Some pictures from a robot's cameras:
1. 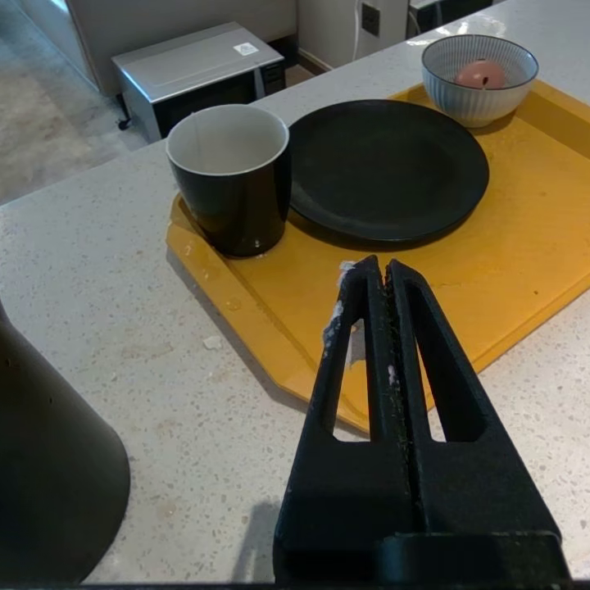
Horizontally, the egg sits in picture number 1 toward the right.
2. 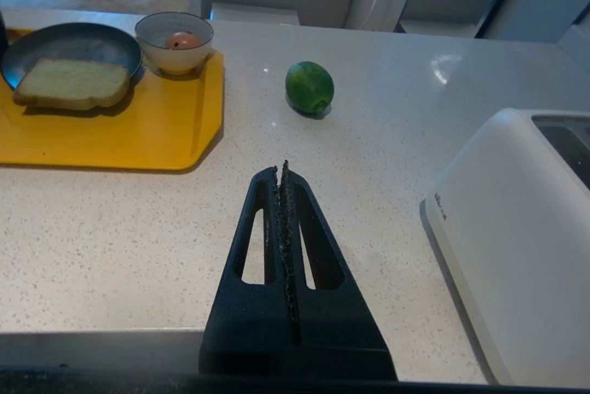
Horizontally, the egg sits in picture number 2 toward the left.
